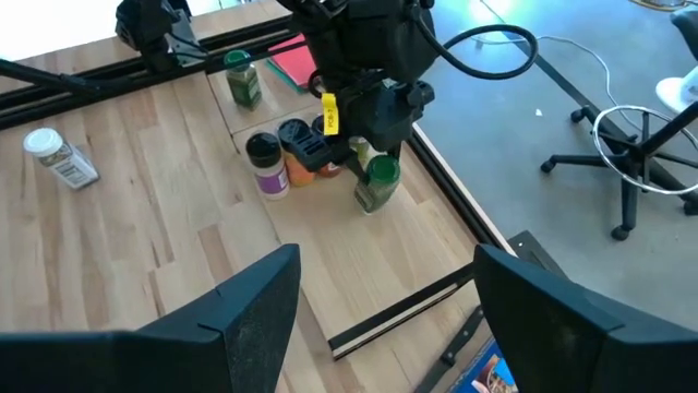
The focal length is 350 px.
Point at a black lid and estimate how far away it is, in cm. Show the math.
Position in the image: (263, 147)
Edge pixels: (256, 133), (271, 166)
Size in pixels = √((271 − 256)² + (166 − 133)²) = 36 px
Real size ≈ 4.8 cm
Distance from the camera = focal length × real size / size in pixels = 350 × 4.8 / 36 = 46.7 cm
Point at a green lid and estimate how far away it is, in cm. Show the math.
Position in the image: (384, 165)
Edge pixels: (368, 169), (399, 169)
Size in pixels = 399 − 368 = 31 px
Real size ≈ 4.2 cm
Distance from the camera = focal length × real size / size in pixels = 350 × 4.2 / 31 = 47.4 cm
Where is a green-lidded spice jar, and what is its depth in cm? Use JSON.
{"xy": [372, 192], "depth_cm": 49.9}
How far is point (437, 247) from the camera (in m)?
0.58
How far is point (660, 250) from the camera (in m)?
1.45
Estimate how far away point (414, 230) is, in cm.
54.7
